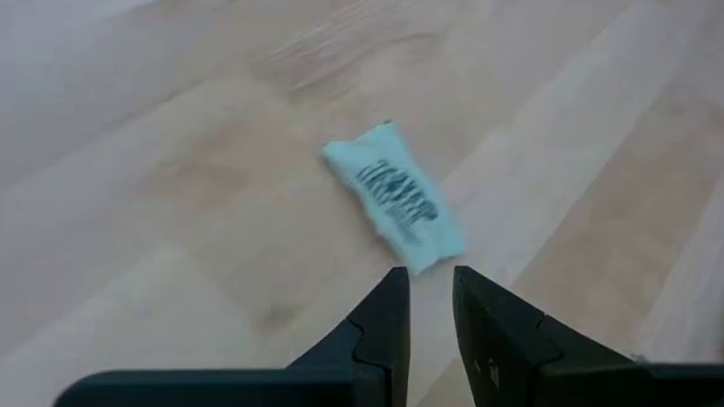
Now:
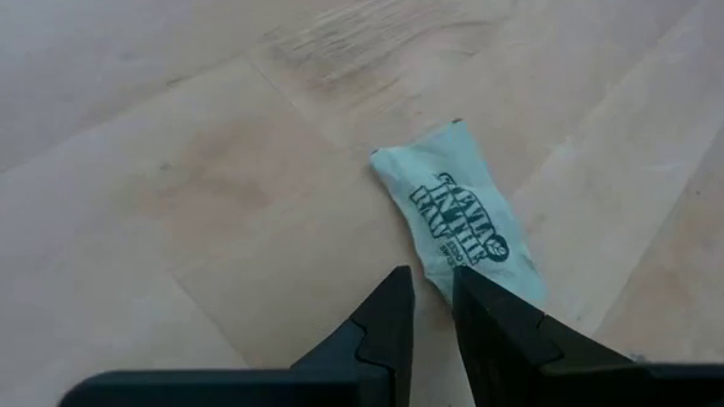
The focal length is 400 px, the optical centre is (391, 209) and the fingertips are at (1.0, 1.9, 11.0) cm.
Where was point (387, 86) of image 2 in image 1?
[346, 91]
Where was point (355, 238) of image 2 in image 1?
[313, 209]
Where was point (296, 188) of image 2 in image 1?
[266, 174]
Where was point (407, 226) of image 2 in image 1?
[357, 197]
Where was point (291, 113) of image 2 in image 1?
[265, 116]
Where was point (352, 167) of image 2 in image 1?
[310, 157]
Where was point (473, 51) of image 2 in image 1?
[419, 60]
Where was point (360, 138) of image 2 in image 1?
[318, 134]
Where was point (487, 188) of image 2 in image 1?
[413, 169]
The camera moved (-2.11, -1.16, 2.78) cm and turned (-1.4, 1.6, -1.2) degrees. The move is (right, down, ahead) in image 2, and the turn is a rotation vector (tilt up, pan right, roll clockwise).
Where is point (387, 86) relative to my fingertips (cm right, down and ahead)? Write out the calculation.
Match in image 1: (346, 91)
Lens distortion: small
With the camera's turn undone = (346, 91) rotated by (1.4, -1.6, 1.2) degrees = (337, 79)
Shift in x = 337 - 387 = -50 px
Pixels from centre = 337 - 391 = -54 px
Depth = (focal length * move right - pixels from centre * move ahead) / shift = (400 * (-2.11) - (-54) * 2.78) / (-50) = (-844 - (-150.12)) / (-50) = -693.88 / (-50) = 13.9 cm
Right of the camera = (x - centre x) * depth / focal length = (387 - 391) * 13.9 / 400 = -0.1 cm
Down from the camera = (y - centre y) * depth / focal length = (86 - 209) * 13.9 / 400 = -4.3 cm
From the fingertips = (right, down, depth) - fingertips = (-0.1, -4.3, 13.9) - (1.0, 1.9, 11.0) = (-1.1, -6.2, 2.9) cm
Between the fingers? no
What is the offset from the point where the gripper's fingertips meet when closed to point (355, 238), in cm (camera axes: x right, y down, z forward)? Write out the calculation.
Match in image 1: (313, 209)
Lens distortion: small
With the camera's turn undone = (313, 209) rotated by (1.4, -1.6, 1.2) degrees = (301, 197)
Shift in x = 301 - 355 = -54 px
Pixels from centre = 301 - 391 = -90 px
Depth = (focal length * move right - pixels from centre * move ahead) / shift = (400 * (-2.11) - (-90) * 2.78) / (-54) = (-844 - (-250.2)) / (-54) = -593.8 / (-54) = 11.0 cm
Right of the camera = (x - centre x) * depth / focal length = (355 - 391) * 11.0 / 400 = -1.0 cm
Down from the camera = (y - centre y) * depth / focal length = (238 - 209) * 11.0 / 400 = 0.8 cm
From the fingertips = (right, down, depth) - fingertips = (-1.0, 0.8, 11.0) - (1.0, 1.9, 11.0) = (-2.0, -1.1, 0.0) cm
Between the fingers? maybe
